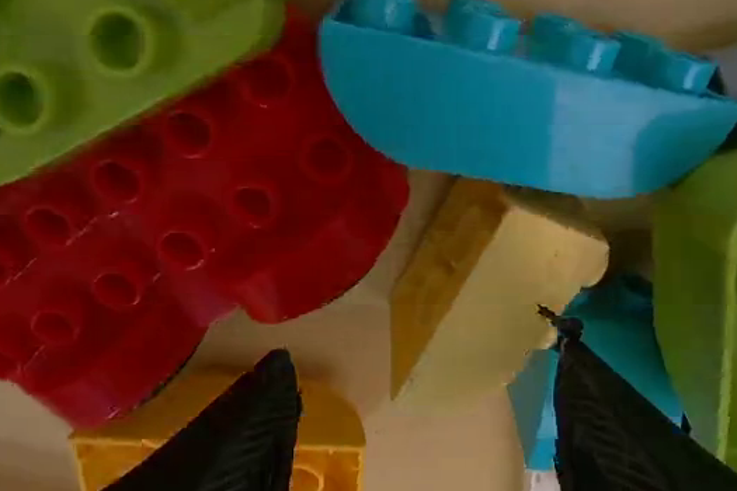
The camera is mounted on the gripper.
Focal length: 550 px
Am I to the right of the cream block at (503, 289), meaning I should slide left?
No.
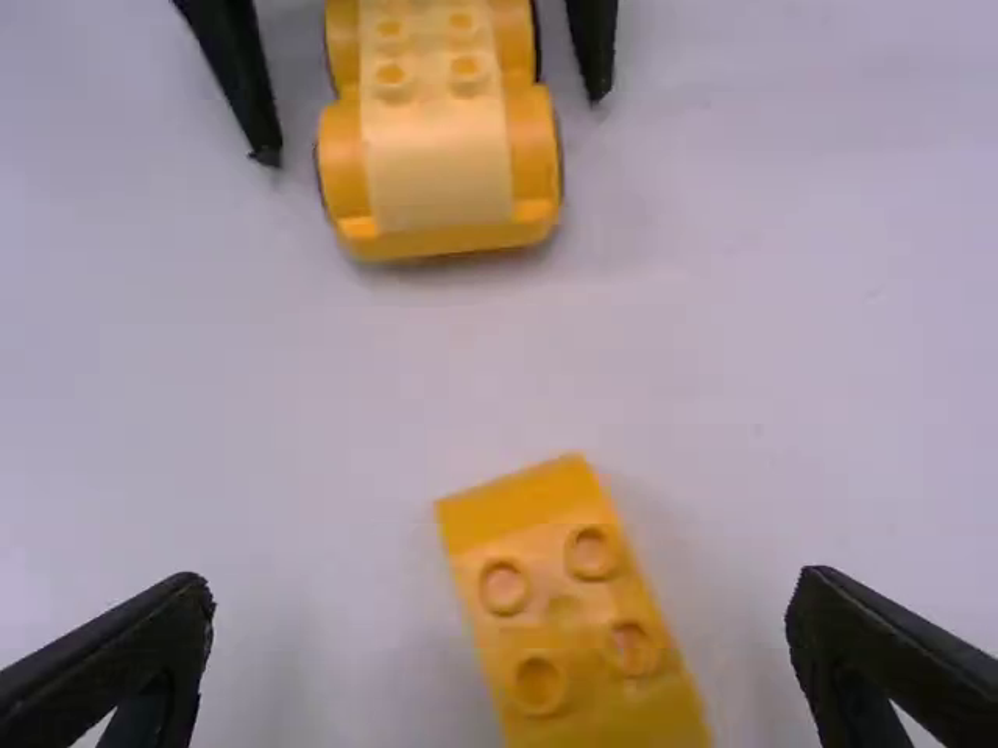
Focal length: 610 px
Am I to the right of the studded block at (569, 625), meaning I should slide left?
No.
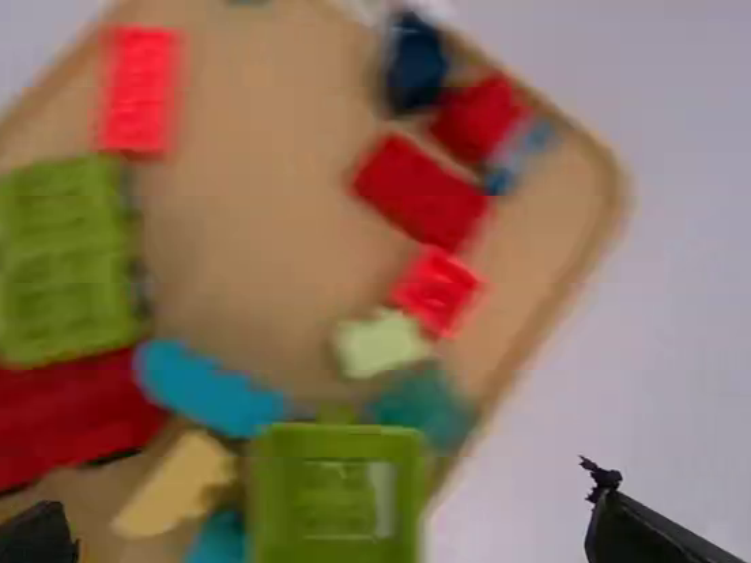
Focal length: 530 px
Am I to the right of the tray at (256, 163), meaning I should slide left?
Yes.
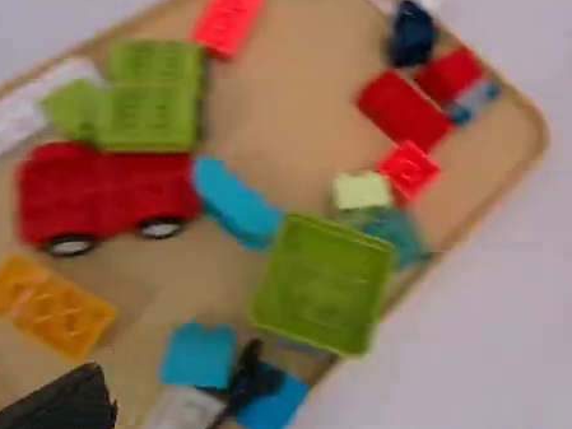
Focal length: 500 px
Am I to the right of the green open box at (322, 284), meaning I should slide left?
Yes.
